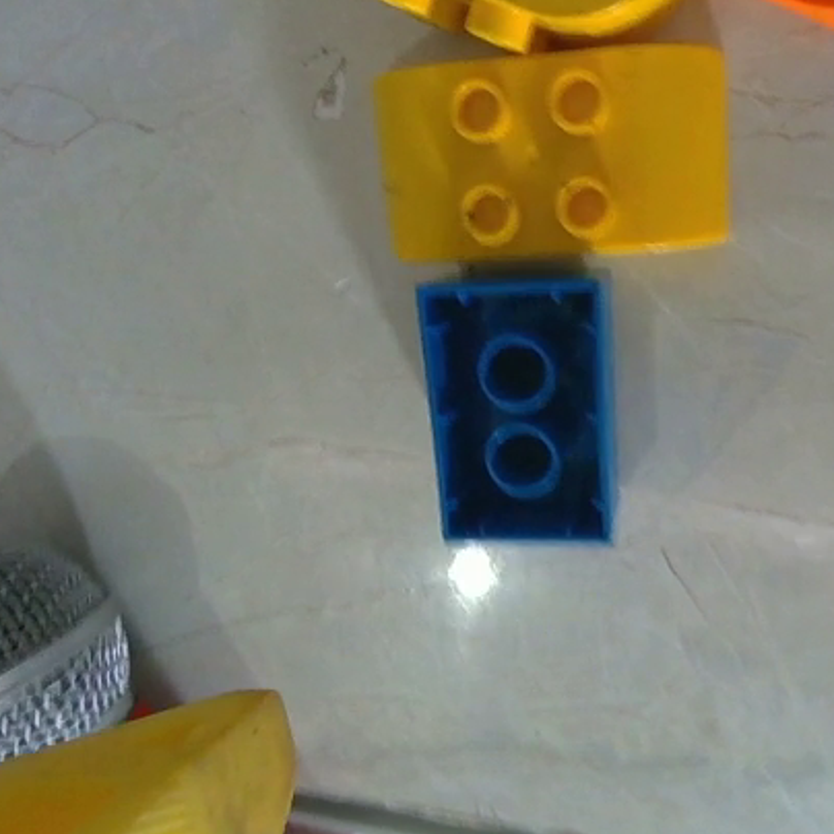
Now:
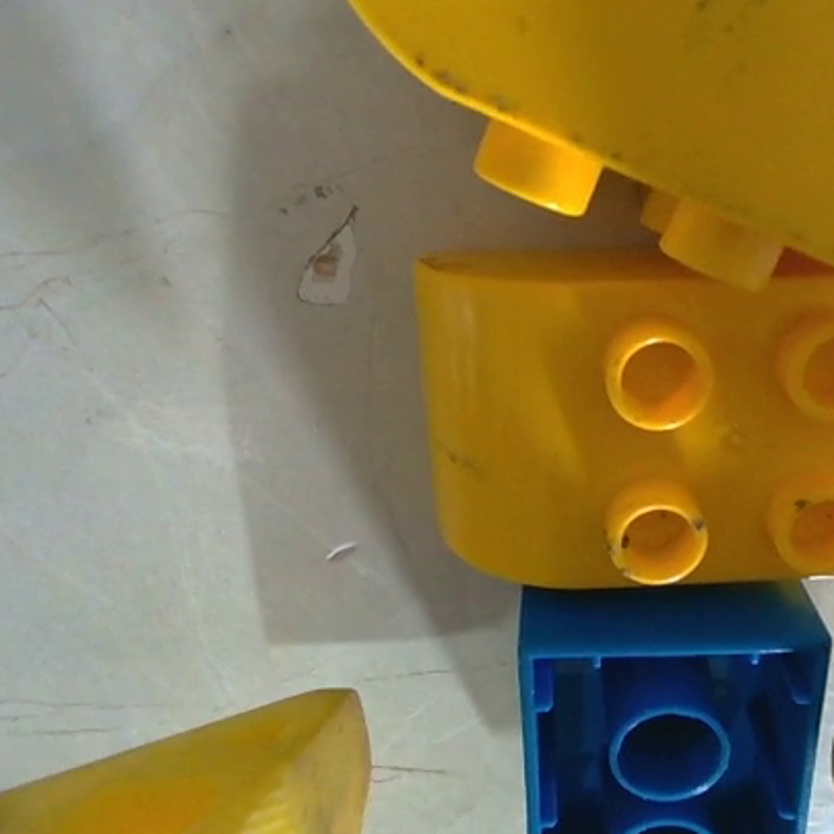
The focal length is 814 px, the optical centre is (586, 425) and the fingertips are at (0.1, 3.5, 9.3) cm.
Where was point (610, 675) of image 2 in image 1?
[477, 314]
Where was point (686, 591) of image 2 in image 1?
[527, 271]
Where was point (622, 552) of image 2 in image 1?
[469, 222]
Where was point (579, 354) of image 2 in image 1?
[441, 106]
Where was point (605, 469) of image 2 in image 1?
[461, 180]
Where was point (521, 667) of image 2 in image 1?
[418, 302]
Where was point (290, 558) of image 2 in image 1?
[311, 291]
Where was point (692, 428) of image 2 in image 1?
[508, 150]
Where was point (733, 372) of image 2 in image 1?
[524, 112]
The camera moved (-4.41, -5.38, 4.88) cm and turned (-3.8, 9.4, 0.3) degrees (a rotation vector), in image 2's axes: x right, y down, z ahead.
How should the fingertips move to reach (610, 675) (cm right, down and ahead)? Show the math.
Match in image 1: (477, 314)
Lens distortion: small
Without the rotation = (477, 314) rotated by (3.8, -9.4, -0.3) degrees = (334, 254)
Disparity in y = 254 − 675 = -421 px
Pixels from centre = 254 − 425 = -171 px
Depth = (focal length × move down − pixels from centre × move ahead) / disparity = (814 × (-5.38) − (-171) × 4.88) / (-421) = (-4379.32 − (-834.48)) / (-421) = -3544.84 / (-421) = 8.4 cm
Right of the camera = (x − centre x) × depth / focal length = (610 − 586) × 8.4 / 814 = 0.2 cm
Down from the camera = (y − centre y) × depth / focal length = (675 − 425) × 8.4 / 814 = 2.6 cm
Offset = (right, down, depth) − fingertips = (0.2, 2.6, 8.4) − (0.1, 3.5, 9.3) = (0.1, -0.9, -0.9) cm
Between the fingers? maybe
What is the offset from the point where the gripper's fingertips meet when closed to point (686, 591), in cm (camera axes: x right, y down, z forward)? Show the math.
Match in image 1: (527, 271)
Lens distortion: small
Without the rotation = (527, 271) rotated by (3.8, -9.4, -0.3) degrees = (387, 210)
Disparity in y = 210 − 591 = -381 px
Pixels from centre = 210 − 425 = -215 px
Depth = (focal length × move down − pixels from centre × move ahead) / disparity = (814 × (-5.38) − (-215) × 4.88) / (-381) = (-4379.32 − (-1049.2)) / (-381) = -3330.12 / (-381) = 8.7 cm
Right of the camera = (x − centre x) × depth / focal length = (686 − 586) × 8.7 / 814 = 1.1 cm
Down from the camera = (y − centre y) × depth / focal length = (591 − 425) × 8.7 / 814 = 1.8 cm
Offset = (right, down, depth) − fingertips = (1.1, 1.8, 8.7) − (0.1, 3.5, 9.3) = (1.0, -1.7, -0.6) cm
Between the fingers? maybe
